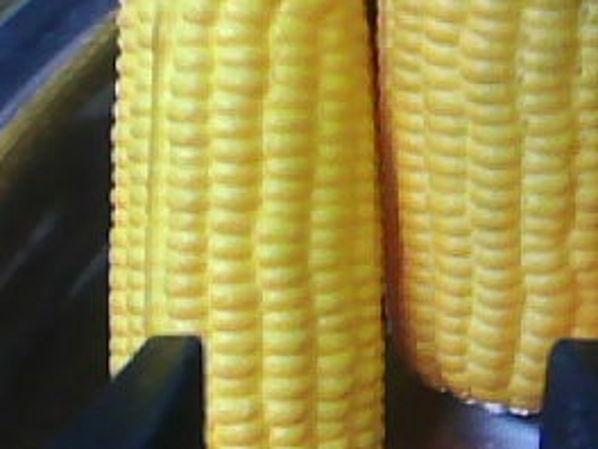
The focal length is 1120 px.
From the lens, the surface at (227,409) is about 200 millimetres away.
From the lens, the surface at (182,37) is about 195 millimetres away.
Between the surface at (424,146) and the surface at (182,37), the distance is 47 millimetres.
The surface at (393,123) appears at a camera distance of 205 millimetres.
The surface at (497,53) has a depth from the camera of 186 millimetres.
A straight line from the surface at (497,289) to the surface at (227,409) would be 53 millimetres long.
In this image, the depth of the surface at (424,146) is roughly 201 millimetres.
